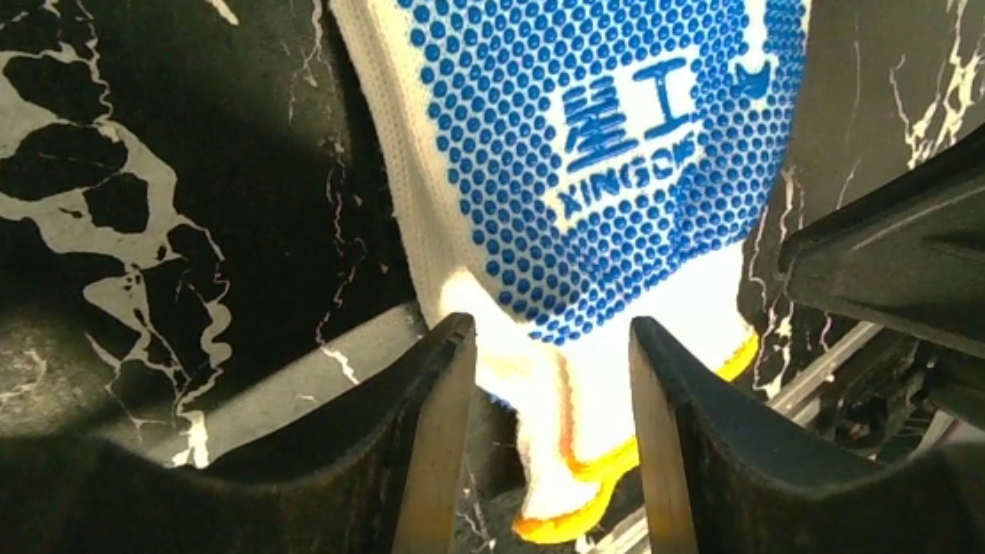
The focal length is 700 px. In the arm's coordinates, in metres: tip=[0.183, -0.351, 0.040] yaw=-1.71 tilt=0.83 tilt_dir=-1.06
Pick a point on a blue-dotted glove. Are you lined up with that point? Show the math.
Blue-dotted glove: pixel (581, 77)
Going straight down, the gripper lands at: (527, 315)
Gap right in the image ≈ 0.019 m
Gap up in the image ≈ 0.049 m
Image right, in the arm's axes = (cos(yaw), sin(yaw)) = (cos(-1.71), sin(-1.71)) = (-0.139, -0.990)
Image up, in the arm's axes = (-sin(yaw), cos(yaw)) = (0.990, -0.139)
Move = gap right × image right + gap up × image up = 0.019 × (-0.139, -0.990) + 0.049 × (0.990, -0.139) = (0.046, -0.026) m
Target = tip + move = (0.183, -0.351) + (0.046, -0.026) = (0.229, -0.377) m
Distance to move = √(0.046² + (-0.026)²) = 0.053 m
Lined up (within 0.02 m)? 0.053 ≥ 0.02, so no
